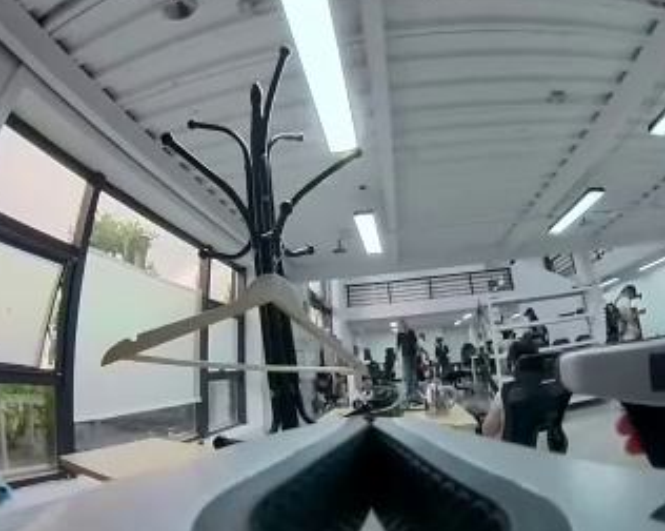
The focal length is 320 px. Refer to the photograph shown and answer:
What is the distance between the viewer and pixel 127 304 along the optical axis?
8.137 feet

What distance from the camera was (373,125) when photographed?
230.2 centimetres

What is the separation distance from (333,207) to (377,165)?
884 millimetres

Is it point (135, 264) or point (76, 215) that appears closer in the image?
point (76, 215)

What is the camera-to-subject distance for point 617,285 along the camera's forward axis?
13.189 feet

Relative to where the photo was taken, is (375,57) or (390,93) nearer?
(375,57)

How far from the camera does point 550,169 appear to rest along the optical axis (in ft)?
9.298

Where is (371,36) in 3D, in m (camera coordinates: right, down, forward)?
(0.176, -1.183, 1.431)

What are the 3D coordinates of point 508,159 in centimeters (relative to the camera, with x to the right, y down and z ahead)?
(167.9, -104.8, 270.9)

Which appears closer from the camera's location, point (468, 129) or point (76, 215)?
point (76, 215)

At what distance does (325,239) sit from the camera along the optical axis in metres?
4.399

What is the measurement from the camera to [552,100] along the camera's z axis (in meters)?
1.944

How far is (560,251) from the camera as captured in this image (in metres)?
4.039

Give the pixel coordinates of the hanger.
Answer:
(251,317)

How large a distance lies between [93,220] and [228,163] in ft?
3.870

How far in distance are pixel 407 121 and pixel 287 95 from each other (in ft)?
3.033

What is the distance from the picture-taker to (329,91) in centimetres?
160.5

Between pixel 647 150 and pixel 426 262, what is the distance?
303.0 centimetres
